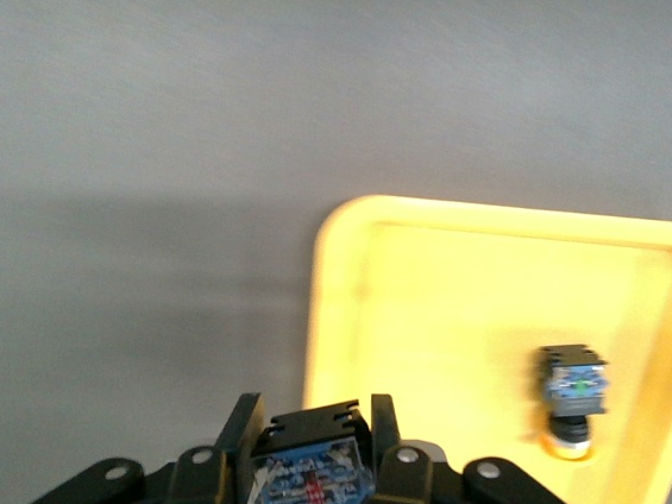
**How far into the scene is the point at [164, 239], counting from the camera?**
309 millimetres

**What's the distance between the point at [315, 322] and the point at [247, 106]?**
142 millimetres

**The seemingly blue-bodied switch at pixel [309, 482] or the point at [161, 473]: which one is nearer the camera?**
The point at [161, 473]

